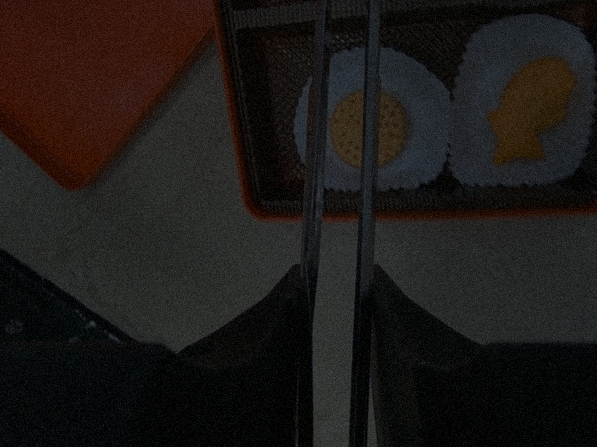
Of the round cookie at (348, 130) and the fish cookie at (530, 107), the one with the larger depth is the round cookie.
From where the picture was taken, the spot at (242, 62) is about 8.7 inches away.
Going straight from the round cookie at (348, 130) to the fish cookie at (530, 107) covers 4.1 inches.
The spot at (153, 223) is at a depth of 12.9 inches.
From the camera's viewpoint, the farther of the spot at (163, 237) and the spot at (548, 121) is the spot at (163, 237).
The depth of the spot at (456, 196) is 8.7 inches.
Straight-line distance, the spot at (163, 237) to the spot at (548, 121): 11.0 inches.
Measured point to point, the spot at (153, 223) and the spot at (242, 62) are 6.3 inches apart.
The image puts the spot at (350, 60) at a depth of 9.2 inches.
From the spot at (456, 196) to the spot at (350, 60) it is 3.9 inches.
